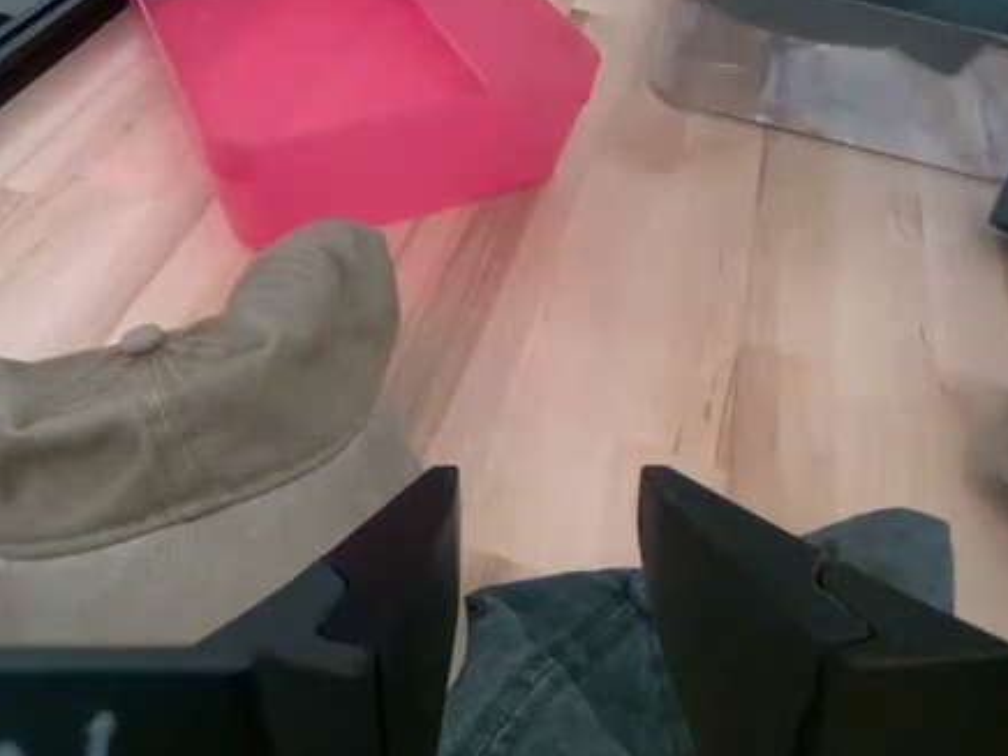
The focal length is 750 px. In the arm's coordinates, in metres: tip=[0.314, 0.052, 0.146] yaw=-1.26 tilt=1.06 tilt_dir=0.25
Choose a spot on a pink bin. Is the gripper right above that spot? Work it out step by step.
Pink bin: at (352, 79)
Where the gripper would land: (475, 729)
Gap right in the image ≈ -0.074 m
Gap up in the image ≈ 0.356 m
Image right, in the arm's axes = (cos(yaw), sin(yaw)) = (cos(-1.26), sin(-1.26)) = (0.306, -0.952)
Image up, in the arm's axes = (-sin(yaw), cos(yaw)) = (0.952, 0.306)
Move = gap right × image right + gap up × image up = -0.074 × (0.306, -0.952) + 0.356 × (0.952, 0.306) = (0.316, 0.179) m
Goal = tip + move = (0.314, 0.052) + (0.316, 0.179) = (0.630, 0.231) m
Length of the move = √(0.316² + 0.179²) = 0.363 m
Lined up (within 0.02 m)? 0.363 ≥ 0.02, so no
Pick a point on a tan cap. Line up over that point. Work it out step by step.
Tan cap: at (132, 451)
Where the gripper would land: (475, 729)
Gap right in the image ≈ -0.095 m
Gap up in the image ≈ 0.056 m
Image right, in the arm's axes = (cos(yaw), sin(yaw)) = (cos(-1.26), sin(-1.26)) = (0.306, -0.952)
Image up, in the arm's axes = (-sin(yaw), cos(yaw)) = (0.952, 0.306)
Move = gap right × image right + gap up × image up = -0.095 × (0.306, -0.952) + 0.056 × (0.952, 0.306) = (0.024, 0.108) m
Goal = tip + move = (0.314, 0.052) + (0.024, 0.108) = (0.338, 0.160) m
Length of the move = √(0.024² + 0.108²) = 0.111 m
Already lined up (within 0.02 m)? 0.111 ≥ 0.02, so no
